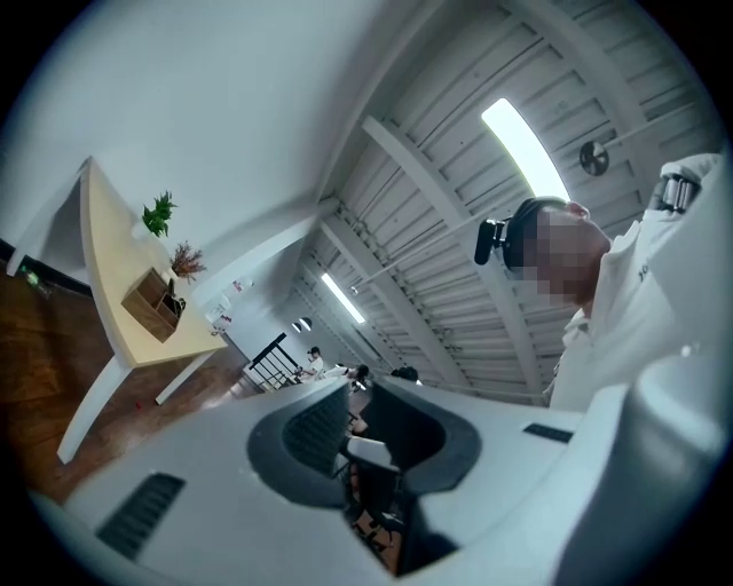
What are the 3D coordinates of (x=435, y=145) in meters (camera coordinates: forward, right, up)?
(1.252, 0.682, 1.358)

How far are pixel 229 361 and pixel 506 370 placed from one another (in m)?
5.018

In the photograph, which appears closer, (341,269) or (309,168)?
(309,168)

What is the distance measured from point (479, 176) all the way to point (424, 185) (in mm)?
529

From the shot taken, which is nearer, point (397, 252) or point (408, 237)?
point (408, 237)

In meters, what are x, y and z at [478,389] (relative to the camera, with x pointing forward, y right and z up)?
(2.580, 2.118, -1.784)

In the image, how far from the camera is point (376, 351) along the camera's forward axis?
460.4 centimetres

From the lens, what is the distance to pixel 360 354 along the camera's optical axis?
4656 millimetres

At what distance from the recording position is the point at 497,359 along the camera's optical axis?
7.628 feet

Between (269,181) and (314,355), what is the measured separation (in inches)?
124.96

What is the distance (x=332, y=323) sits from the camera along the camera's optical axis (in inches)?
178.22

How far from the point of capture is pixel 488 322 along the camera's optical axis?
6.820ft

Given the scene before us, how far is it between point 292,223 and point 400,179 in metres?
1.402

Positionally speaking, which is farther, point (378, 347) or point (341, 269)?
point (378, 347)

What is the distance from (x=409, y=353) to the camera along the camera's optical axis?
407.0cm

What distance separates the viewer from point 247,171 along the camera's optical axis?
42.54 inches

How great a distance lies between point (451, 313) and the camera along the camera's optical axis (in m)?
2.456
